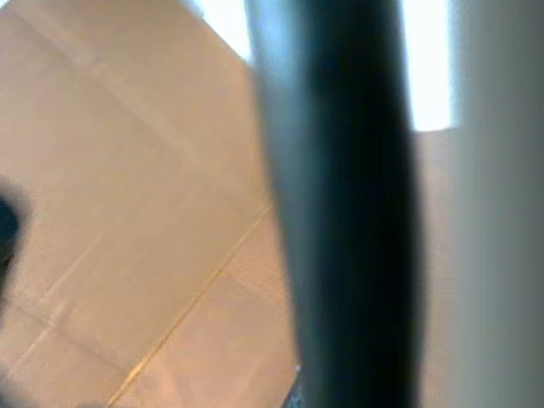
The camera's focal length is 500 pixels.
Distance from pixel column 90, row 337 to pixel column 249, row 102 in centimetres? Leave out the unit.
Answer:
53.5
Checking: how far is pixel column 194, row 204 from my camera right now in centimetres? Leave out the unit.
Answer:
100.1
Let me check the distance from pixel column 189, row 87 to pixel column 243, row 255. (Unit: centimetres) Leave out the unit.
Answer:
34.0
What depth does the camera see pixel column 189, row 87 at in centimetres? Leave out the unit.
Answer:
98.1
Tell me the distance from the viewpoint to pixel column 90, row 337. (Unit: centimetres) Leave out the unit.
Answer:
95.1
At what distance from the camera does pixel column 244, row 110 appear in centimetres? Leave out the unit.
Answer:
102.0
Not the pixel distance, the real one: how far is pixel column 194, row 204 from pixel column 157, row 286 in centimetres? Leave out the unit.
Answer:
17.2
